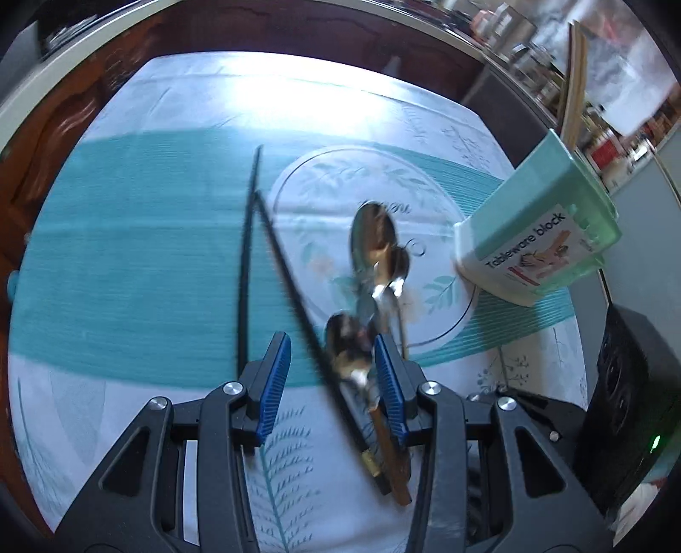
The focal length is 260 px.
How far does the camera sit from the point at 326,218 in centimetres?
19.4

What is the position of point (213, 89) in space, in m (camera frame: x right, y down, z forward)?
(-0.145, -0.212, 0.229)

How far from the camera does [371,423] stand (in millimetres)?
141

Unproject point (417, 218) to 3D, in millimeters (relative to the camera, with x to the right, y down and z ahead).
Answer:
(72, -44, 221)

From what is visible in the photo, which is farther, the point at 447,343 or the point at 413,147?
the point at 413,147

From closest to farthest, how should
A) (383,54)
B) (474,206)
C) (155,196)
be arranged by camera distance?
(155,196)
(474,206)
(383,54)

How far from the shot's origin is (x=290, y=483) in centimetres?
11.3

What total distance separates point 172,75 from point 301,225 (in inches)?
12.14

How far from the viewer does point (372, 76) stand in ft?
1.090

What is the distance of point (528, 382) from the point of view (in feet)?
0.613

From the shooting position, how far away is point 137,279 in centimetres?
13.6

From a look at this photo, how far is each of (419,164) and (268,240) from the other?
18.4 cm

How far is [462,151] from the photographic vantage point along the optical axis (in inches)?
11.97

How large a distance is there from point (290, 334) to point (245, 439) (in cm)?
8.5

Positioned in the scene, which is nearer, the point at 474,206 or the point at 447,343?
the point at 447,343

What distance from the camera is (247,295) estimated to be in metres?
0.155

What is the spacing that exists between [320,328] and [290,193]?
0.104 m

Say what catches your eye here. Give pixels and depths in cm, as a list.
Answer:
- small spoon [345, 344]: 14.7 cm
